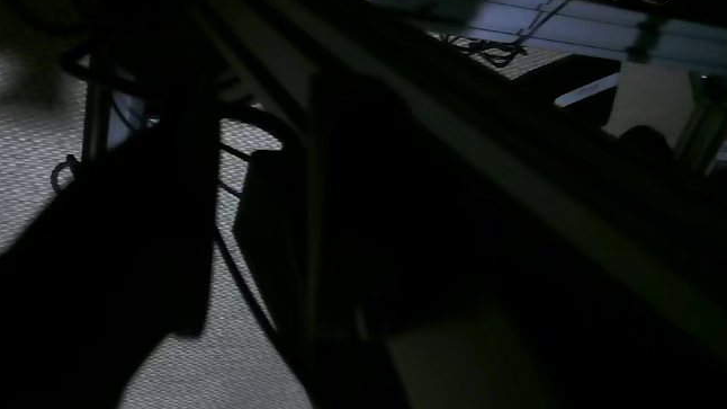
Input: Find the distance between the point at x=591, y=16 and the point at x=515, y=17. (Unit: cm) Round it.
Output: Estimated: 11 cm.
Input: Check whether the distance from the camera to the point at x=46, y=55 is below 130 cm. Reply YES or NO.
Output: YES.
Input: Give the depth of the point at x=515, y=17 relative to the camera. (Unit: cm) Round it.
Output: Looks like 70 cm.
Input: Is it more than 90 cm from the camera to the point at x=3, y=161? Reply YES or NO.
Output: NO.
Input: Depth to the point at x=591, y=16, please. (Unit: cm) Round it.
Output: The depth is 75 cm.
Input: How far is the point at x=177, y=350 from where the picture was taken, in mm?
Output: Maybe 839 mm.
